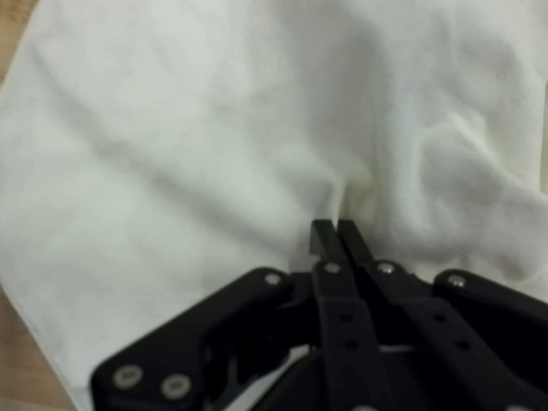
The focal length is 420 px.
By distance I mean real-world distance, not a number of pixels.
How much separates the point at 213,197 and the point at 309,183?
0.042m

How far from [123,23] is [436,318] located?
0.166 meters

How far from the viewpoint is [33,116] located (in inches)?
7.02

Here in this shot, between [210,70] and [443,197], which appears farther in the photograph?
[210,70]

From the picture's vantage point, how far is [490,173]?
6.38 inches

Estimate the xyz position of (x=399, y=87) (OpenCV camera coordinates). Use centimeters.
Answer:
(5.0, -4.7, 16.8)

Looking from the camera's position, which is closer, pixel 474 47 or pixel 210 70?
pixel 474 47

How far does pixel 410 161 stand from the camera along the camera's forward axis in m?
0.168

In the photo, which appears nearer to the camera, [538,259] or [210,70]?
[538,259]

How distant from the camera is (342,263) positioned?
0.130m

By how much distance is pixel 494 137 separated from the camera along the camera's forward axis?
17.1 centimetres

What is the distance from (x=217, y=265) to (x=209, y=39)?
10.2cm

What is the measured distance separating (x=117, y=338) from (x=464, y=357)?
143 mm

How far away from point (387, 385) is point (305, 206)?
0.368 ft

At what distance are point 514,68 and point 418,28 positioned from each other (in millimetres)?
41

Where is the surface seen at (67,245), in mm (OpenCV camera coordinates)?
(-90, 17, 179)

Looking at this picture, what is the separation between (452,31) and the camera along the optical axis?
165 millimetres

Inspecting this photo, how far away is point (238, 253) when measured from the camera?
0.599 ft

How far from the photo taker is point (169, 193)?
0.601 ft

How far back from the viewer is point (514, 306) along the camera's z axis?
0.358 ft

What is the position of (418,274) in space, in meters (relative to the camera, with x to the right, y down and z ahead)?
(0.057, 0.027, 0.166)
